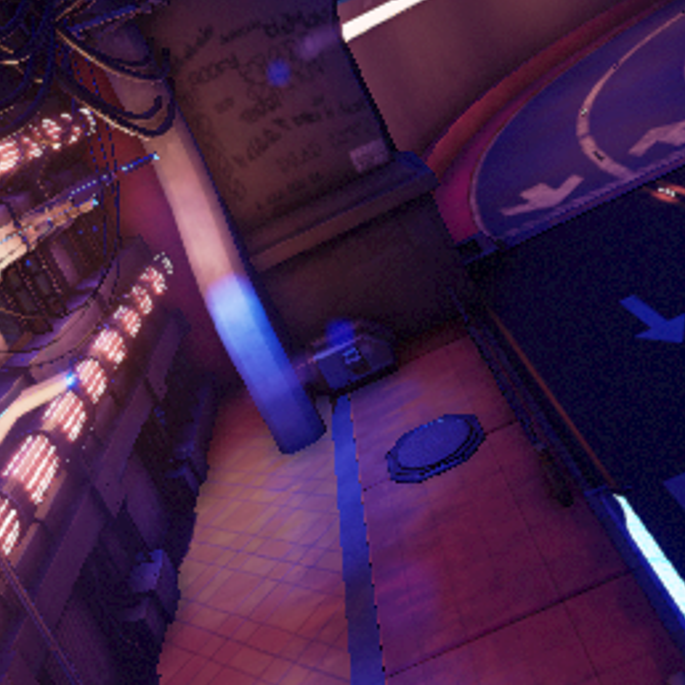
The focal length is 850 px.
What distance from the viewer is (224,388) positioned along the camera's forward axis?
86.3 ft

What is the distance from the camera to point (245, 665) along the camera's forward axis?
1454 centimetres

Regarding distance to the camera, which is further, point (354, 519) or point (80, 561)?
point (354, 519)

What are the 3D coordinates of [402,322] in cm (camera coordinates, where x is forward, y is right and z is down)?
(2322, 156, -73)

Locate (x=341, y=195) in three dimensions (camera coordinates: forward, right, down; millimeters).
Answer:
(22205, -68, -4031)

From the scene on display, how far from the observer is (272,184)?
22.2m

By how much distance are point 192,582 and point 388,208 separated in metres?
10.0

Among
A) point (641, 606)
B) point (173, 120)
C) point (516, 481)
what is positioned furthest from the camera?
point (173, 120)

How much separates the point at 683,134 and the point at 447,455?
709 inches

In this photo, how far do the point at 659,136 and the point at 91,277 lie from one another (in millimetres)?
20537

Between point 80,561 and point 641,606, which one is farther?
point 80,561

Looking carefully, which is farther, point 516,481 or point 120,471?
point 120,471

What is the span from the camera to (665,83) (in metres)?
36.4

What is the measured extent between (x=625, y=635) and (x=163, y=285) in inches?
604

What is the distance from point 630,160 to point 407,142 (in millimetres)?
11752

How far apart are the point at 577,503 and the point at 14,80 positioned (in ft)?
57.6

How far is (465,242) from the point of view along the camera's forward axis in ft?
91.2

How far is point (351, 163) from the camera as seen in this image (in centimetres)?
2209

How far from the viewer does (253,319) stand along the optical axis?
19388mm

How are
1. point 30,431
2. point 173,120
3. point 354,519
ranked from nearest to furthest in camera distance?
point 30,431
point 354,519
point 173,120

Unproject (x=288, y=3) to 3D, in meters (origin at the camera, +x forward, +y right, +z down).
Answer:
(20.58, -1.41, -8.75)

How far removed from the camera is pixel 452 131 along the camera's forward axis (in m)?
42.7

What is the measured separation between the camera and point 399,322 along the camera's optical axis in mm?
23217
